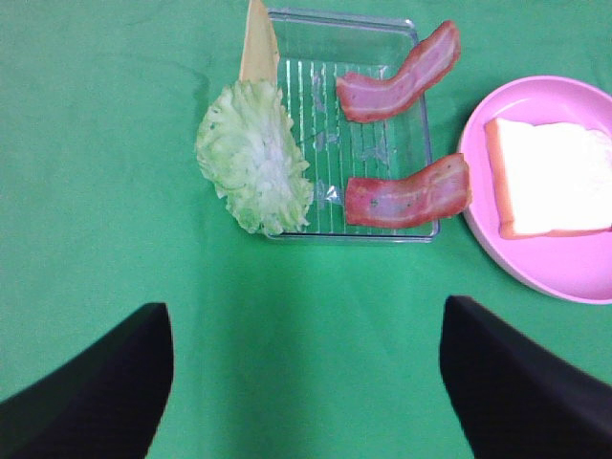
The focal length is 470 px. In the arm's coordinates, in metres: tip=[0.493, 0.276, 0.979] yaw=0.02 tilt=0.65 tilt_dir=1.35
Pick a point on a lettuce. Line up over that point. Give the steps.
Lettuce: pixel (253, 158)
Spot straight below the gripper: (236, 333)
Offset right in the image ~ 0.002 m
Offset up in the image ~ 0.118 m
Image right, in the arm's axes = (cos(yaw), sin(yaw)) = (cos(0.02), sin(0.02)) = (1.000, 0.020)
Image up, in the arm's axes = (-sin(yaw), cos(yaw)) = (-0.020, 1.000)
Move = offset right * image right + offset up * image up = 0.002 * (1.000, 0.020) + 0.118 * (-0.020, 1.000) = (0.000, 0.118) m
Goal = tip + move = (0.493, 0.276) + (0.000, 0.118) = (0.493, 0.394) m
Distance to move = sqrt(0.000**2 + 0.118**2) = 0.118 m
Lined up to begin with (within 0.02 m)? 0.118 >= 0.02, so no
